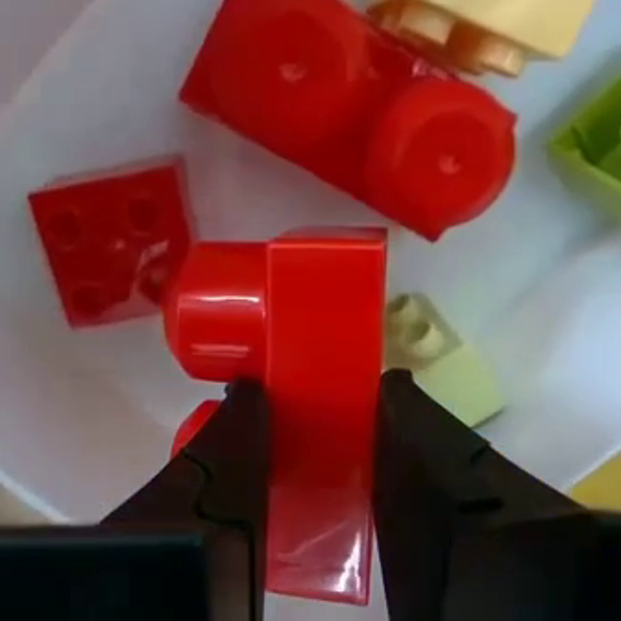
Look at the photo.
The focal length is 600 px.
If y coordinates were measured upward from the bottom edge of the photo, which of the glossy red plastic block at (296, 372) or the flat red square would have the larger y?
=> The flat red square
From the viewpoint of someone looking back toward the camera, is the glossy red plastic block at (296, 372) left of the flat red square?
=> Yes
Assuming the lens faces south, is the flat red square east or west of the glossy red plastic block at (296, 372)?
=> East
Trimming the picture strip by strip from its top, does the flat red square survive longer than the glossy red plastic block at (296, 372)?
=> No
